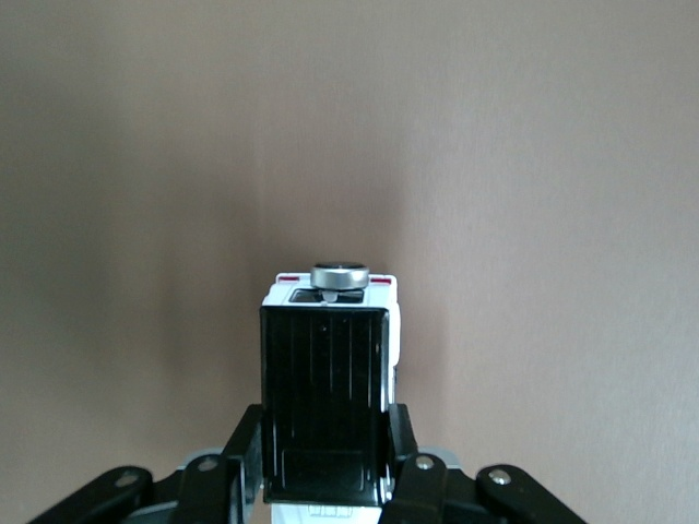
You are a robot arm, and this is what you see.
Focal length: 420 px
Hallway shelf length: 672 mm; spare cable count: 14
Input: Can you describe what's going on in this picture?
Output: Two black gripper fingers reach in from the bottom of the frame around a boxy black and white object with a round silver and black piece on top. Behind it is a plain beige surface with soft shadows on it.
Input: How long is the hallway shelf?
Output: The hallway shelf is 672 mm long.
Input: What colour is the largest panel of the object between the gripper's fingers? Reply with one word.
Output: Black
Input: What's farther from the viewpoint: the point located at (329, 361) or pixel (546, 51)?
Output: pixel (546, 51)
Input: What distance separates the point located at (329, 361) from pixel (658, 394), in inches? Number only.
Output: 5.8
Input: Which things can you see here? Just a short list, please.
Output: Boxy object, gripper fingers, beige background
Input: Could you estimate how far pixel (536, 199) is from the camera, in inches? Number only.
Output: 6.8
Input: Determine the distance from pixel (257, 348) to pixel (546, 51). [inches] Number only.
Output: 6.8
